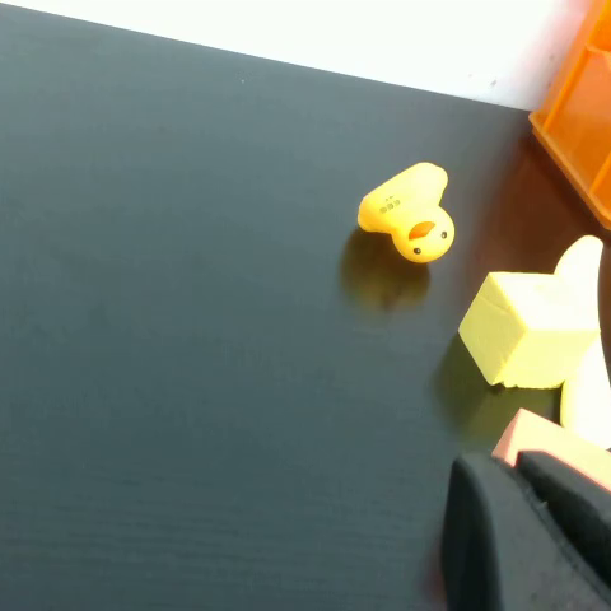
<question>Before the grasp: does the yellow toy duck at (400, 209) fit within a 3 cm grip aperture? True or false?</question>
<answer>False</answer>
<question>Find the distance between the yellow toy duck at (400, 209) and the camera. In centimeters, please. Roughly is fine. Use a full sentence.</question>
<answer>The yellow toy duck at (400, 209) lies at roughly 39 cm from the camera.</answer>
